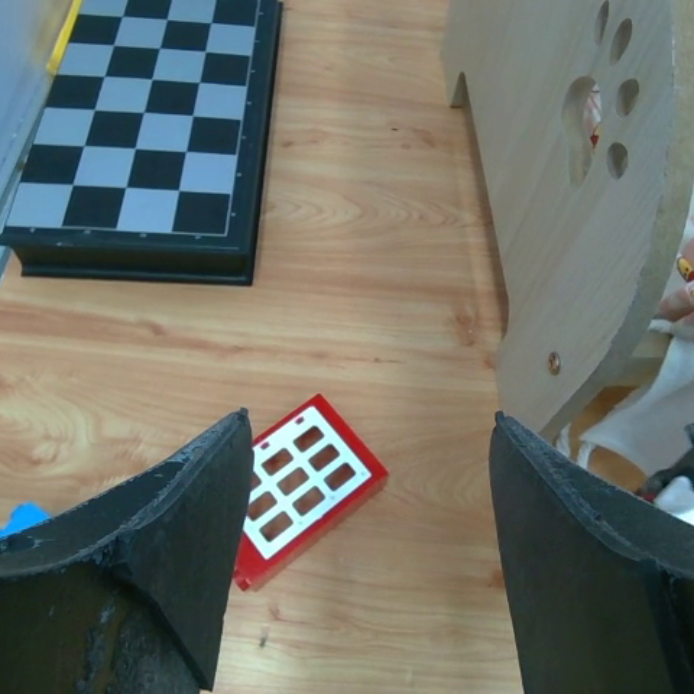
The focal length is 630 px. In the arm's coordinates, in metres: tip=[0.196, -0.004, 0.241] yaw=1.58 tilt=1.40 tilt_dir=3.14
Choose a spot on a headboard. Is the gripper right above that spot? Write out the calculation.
Headboard: pixel (589, 201)
Going straight down, the gripper lands at: (345, 583)
Gap right in the picture ≈ 0.100 m
Gap up in the picture ≈ 0.137 m
Picture right, in the arm's axes = (cos(yaw), sin(yaw)) = (cos(1.58), sin(1.58)) = (-0.009, 1.000)
Picture up, in the arm's axes = (-sin(yaw), cos(yaw)) = (-1.000, -0.009)
Move = gap right × picture right + gap up × picture up = 0.100 × (-0.009, 1.000) + 0.137 × (-1.000, -0.009) = (-0.138, 0.099) m
New position = tip + move = (0.196, -0.004) + (-0.138, 0.099) = (0.058, 0.095) m
Distance to move = √((-0.138)² + 0.099²) = 0.170 m
Lined up (within 0.02 m)? 0.170 ≥ 0.02, so no
